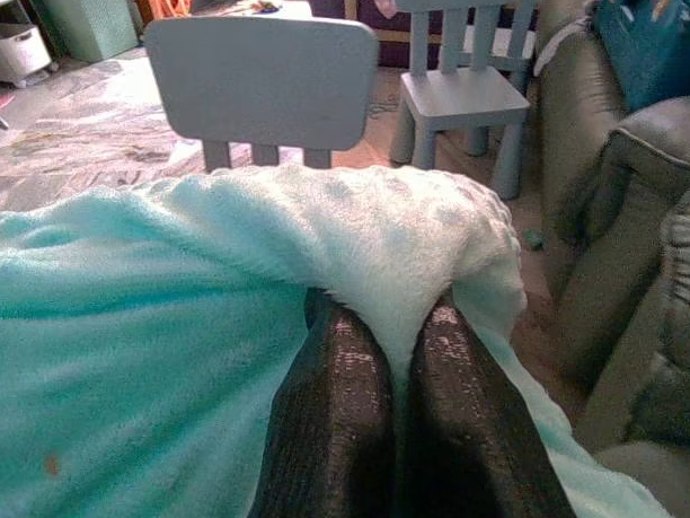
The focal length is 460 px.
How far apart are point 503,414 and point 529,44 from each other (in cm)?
147.9

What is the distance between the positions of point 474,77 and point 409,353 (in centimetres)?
128.3

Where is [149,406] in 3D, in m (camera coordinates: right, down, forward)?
(-0.040, 0.030, 0.094)

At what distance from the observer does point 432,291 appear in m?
0.075

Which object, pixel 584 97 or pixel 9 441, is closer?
pixel 9 441

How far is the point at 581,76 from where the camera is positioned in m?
0.906

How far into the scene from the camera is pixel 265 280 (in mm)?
100

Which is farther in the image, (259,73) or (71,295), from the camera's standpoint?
(259,73)

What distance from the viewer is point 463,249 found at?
0.300ft

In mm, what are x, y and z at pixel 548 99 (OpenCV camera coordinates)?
(443, -346, 993)

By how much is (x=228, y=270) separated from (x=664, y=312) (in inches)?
16.24

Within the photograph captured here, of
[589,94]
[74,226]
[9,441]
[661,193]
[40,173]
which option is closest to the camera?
[9,441]

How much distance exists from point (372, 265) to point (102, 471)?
0.065 metres

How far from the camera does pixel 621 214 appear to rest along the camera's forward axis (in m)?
0.634

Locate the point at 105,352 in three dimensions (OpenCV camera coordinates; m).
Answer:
(-0.050, 0.020, 0.096)

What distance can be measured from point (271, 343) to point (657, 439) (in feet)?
1.410

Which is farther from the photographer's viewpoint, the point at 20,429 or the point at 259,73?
the point at 259,73

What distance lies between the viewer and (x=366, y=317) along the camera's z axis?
0.072 m

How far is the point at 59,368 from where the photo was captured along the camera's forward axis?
0.094 metres

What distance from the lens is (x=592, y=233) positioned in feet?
2.363

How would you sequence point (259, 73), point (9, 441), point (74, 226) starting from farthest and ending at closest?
point (259, 73), point (74, 226), point (9, 441)

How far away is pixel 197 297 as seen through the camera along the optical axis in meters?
0.102
